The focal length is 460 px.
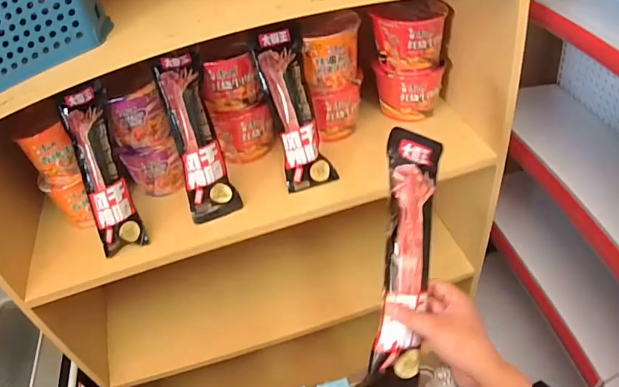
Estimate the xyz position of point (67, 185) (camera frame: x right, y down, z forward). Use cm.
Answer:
(-38.9, -2.0, 66.5)

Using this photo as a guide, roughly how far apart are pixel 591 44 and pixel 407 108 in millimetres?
353

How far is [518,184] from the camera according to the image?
1165 millimetres

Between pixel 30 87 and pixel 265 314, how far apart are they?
652mm

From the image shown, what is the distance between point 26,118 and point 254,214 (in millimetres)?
444

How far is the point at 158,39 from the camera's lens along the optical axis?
1.537ft

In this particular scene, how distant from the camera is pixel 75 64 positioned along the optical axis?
0.464 m

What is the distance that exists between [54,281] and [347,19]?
0.655 m

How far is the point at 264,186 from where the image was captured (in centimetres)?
73.9

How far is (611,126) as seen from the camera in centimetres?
98.5

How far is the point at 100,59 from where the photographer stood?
1.537 ft

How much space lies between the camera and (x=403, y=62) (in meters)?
0.759

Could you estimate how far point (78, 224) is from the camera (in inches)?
28.74

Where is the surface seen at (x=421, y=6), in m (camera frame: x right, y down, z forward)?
(0.189, -0.330, 0.741)

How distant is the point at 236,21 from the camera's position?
0.472 metres

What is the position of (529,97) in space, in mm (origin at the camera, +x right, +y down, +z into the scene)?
(651, -302, 1243)
